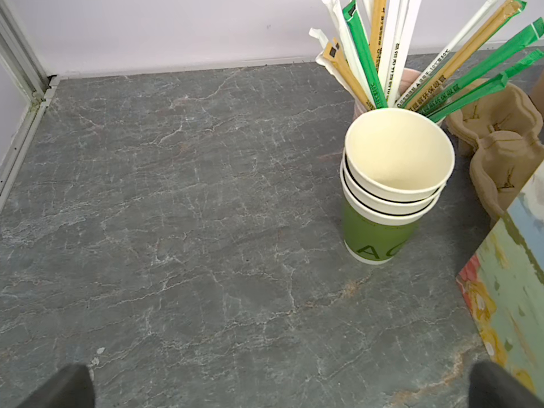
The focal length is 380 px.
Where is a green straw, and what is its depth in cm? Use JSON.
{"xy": [350, 10], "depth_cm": 29.6}
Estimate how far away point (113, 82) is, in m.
0.617
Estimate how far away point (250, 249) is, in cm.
43.1
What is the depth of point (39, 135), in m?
0.555
